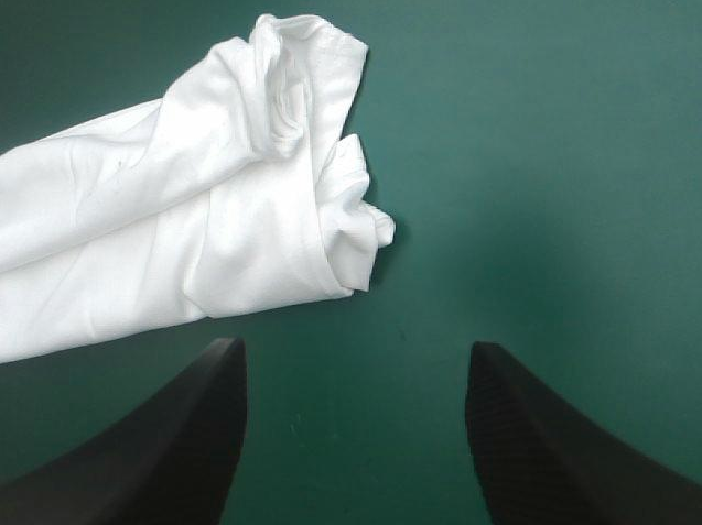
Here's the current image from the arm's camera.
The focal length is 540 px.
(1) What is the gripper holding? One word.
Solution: Nothing
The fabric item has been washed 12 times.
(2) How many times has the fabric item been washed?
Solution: It has been washed 12 times.
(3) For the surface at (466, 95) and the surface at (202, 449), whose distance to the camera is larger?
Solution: the surface at (466, 95)
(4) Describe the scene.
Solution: A loosely folded white cloth lies on a plain dark green surface, reaching in from the left edge. Two dark, blurry gripper fingers show at the bottom corners. The right side of the surface is clear.
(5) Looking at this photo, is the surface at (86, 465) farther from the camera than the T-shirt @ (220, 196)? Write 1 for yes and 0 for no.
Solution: 0
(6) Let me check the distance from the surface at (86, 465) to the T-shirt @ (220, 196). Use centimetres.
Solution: Estimated: 21 centimeters.
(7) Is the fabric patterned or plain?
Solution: Plain, with creases and folds
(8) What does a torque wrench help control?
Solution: How tightly a bolt is turned
